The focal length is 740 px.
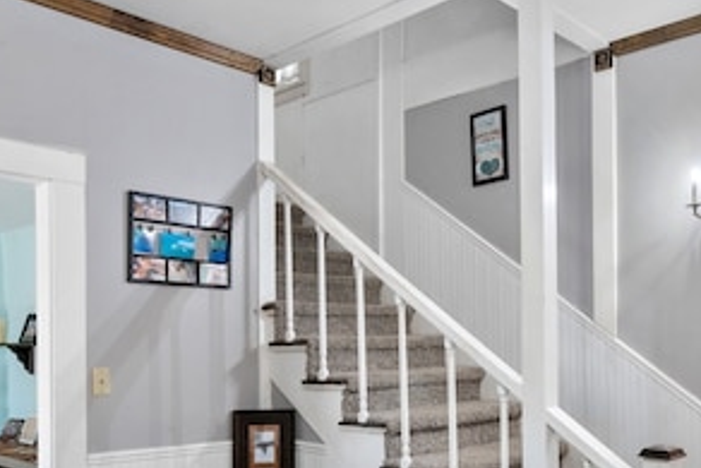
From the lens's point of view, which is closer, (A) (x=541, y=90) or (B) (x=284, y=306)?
(A) (x=541, y=90)

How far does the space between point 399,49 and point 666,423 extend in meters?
2.90

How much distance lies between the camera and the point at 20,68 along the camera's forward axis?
313 centimetres

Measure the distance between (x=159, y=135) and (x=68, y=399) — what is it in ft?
3.83

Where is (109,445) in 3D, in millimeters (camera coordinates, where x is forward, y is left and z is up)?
(3135, 964, -871)

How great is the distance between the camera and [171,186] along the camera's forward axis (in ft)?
11.3

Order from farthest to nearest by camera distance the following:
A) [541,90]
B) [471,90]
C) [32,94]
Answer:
[471,90] > [32,94] > [541,90]

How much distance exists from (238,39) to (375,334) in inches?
61.4

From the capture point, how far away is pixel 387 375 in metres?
3.39

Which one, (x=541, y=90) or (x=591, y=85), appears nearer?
(x=541, y=90)

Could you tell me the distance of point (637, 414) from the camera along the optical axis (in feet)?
10.3

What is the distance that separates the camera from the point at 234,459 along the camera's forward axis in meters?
3.38

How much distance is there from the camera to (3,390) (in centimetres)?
523

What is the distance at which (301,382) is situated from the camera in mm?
3357

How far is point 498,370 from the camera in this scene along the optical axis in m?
2.53

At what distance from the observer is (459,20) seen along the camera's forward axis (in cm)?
447

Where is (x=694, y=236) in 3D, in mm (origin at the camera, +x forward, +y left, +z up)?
(3036, -1480, -2)

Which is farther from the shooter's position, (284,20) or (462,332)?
(284,20)

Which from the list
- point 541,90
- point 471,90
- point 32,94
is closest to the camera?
point 541,90

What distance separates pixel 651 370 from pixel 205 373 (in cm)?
200

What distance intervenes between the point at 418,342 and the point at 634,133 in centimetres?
152

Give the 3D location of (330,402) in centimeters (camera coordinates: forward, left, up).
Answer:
(321, 8, -73)

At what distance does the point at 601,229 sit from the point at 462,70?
1.52 meters
